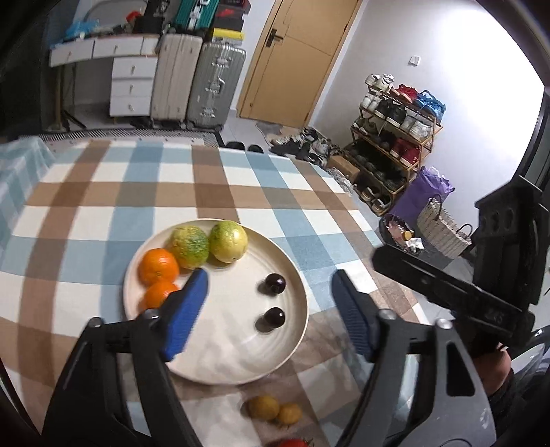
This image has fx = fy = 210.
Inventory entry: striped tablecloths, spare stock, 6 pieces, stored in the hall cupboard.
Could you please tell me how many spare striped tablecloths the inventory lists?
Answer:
6 pieces
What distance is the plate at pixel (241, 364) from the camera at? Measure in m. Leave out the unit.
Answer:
0.19
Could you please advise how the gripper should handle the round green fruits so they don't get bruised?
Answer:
Grip gently, without squeezing hard.
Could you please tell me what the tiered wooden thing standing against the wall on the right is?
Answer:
It is a shoe rack holding several pairs of shoes.
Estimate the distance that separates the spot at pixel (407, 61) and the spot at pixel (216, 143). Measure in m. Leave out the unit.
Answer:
2.15
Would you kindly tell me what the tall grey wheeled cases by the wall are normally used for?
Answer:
Carrying belongings when travelling.
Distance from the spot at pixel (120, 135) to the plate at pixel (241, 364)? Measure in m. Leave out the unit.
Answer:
1.83
